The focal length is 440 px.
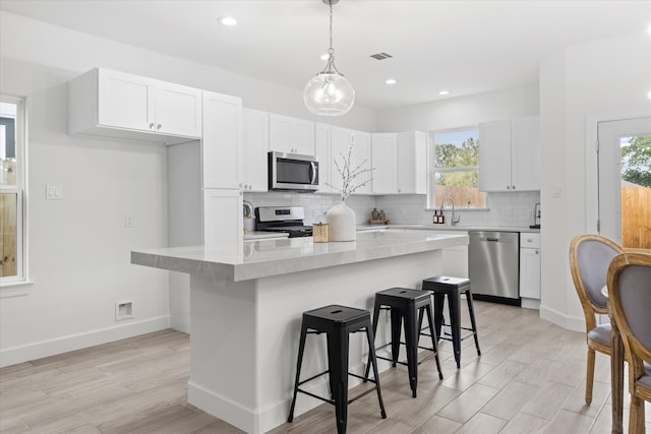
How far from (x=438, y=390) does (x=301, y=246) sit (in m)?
1.27

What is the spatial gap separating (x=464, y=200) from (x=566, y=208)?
2.01m

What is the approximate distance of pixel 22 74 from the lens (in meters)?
3.47

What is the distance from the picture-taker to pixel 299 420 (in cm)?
243

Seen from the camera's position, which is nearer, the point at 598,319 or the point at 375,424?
the point at 375,424

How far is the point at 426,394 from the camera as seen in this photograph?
2.73 metres

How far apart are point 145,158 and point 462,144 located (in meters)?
4.30

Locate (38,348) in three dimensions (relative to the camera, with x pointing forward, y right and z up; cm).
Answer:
(354, -232, -106)

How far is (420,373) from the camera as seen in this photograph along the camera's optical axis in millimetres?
3098

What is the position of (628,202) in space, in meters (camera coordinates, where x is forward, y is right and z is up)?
(3.98, 2.75, 0.13)

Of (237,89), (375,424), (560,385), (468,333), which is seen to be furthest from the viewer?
(237,89)

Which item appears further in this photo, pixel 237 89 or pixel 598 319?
pixel 237 89

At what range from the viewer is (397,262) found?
332cm

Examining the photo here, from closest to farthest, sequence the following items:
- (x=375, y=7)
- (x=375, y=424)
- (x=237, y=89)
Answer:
(x=375, y=424) → (x=375, y=7) → (x=237, y=89)

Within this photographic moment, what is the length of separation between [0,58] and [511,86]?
5.44 m

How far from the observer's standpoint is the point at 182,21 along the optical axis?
3623mm

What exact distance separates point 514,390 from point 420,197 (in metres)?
4.15

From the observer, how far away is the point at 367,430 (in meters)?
2.30

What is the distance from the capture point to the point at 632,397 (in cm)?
178

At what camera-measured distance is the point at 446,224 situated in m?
6.37

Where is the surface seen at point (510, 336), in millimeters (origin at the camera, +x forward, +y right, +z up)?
(3986, 1680, -1092)

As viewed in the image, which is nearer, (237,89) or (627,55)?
(627,55)

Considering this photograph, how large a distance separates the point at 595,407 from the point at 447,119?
4544 millimetres
